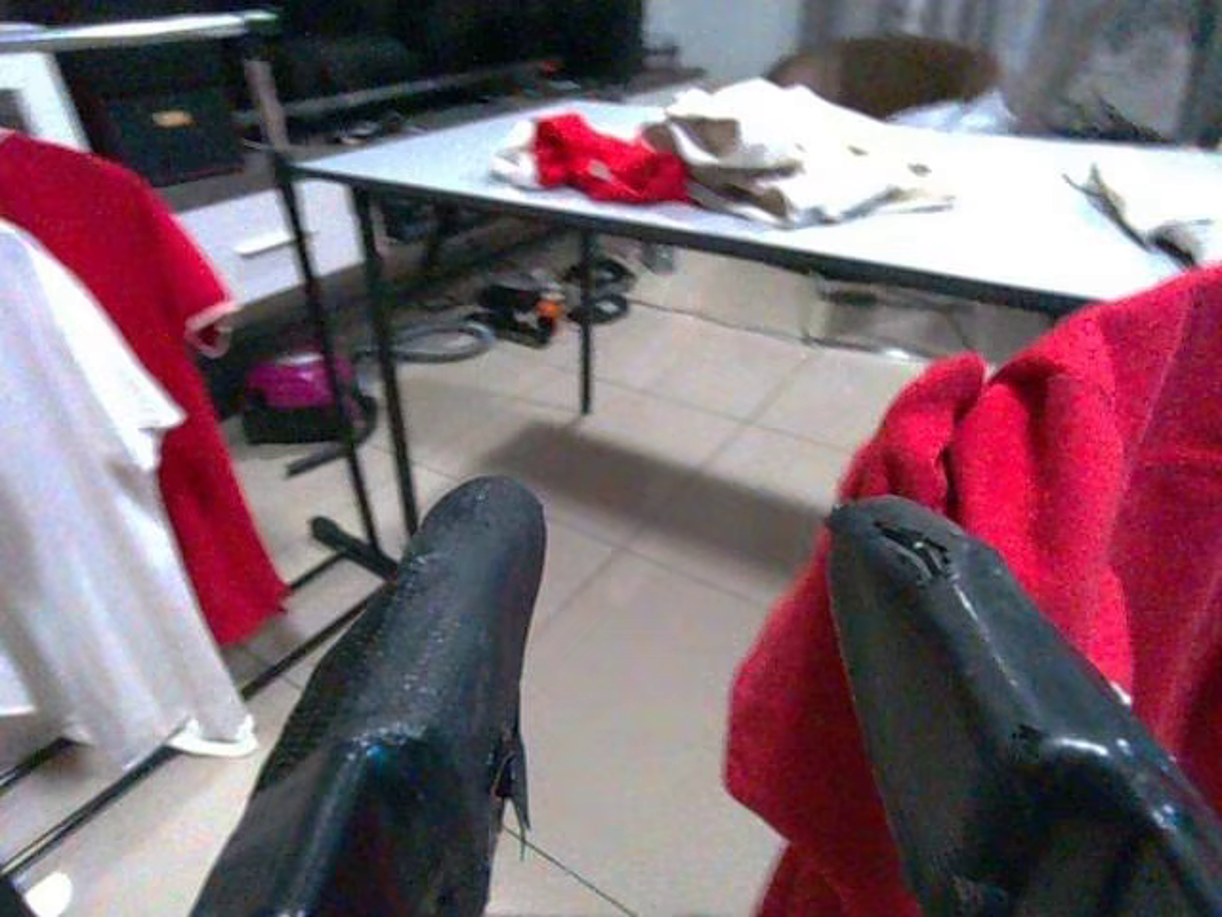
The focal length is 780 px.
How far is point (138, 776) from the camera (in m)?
1.003
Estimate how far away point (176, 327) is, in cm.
81.5
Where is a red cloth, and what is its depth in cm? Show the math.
Location: (604, 167)
Edge pixels: (535, 144), (687, 183)
Apparent size = √((687 − 535)² + (183 − 144)²) = 157 px
Real size ≈ 19.1 cm
Distance = focal length × real size / apparent size = 780 × 19.1 / 157 = 94.9 cm
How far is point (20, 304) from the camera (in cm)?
71.8
